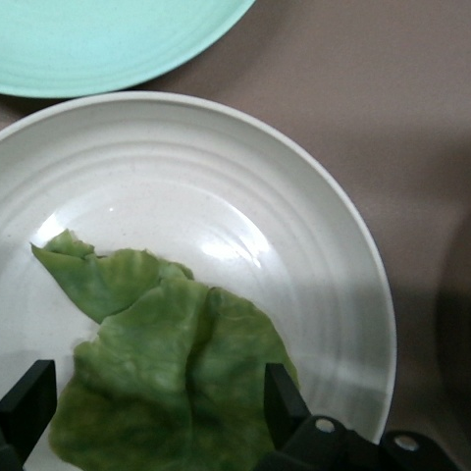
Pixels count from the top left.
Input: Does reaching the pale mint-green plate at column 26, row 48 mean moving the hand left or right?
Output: Left.
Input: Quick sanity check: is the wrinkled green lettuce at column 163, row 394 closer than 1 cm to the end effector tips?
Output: Nope.
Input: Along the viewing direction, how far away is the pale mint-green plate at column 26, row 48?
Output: 15.6 cm.
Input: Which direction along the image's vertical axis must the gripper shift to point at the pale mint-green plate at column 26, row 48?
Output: Up.
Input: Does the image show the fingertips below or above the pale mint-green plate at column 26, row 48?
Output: Below.
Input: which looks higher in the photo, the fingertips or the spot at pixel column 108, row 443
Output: The fingertips.
